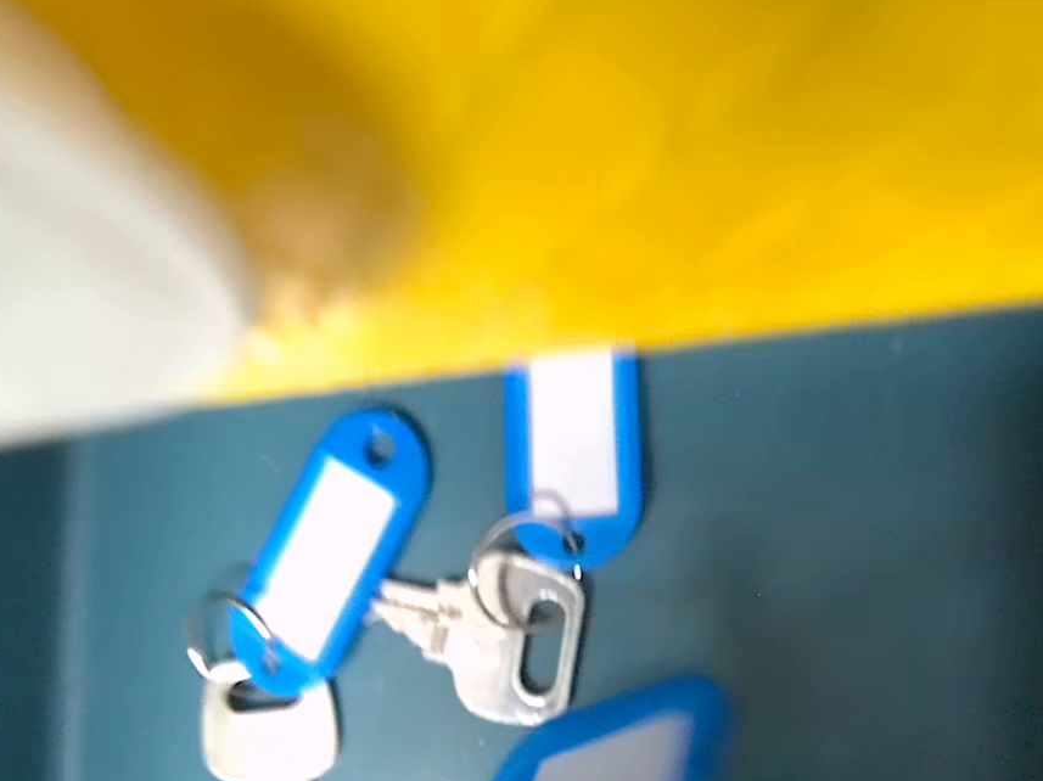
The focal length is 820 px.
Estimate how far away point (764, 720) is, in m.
0.128
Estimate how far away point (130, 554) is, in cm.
16.4
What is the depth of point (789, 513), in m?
0.132
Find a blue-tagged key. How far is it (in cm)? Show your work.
Pixel: (351, 515)
Endpoints: (261, 688), (400, 414)
Span in the image = sqrt((400 - 261)^2 + (688 - 414)^2) = 307 px
Physical span ≈ 5.3 cm
Distance from the camera = focal length * physical span / span in the image = 820 * 5.3 / 307 = 14.2 cm
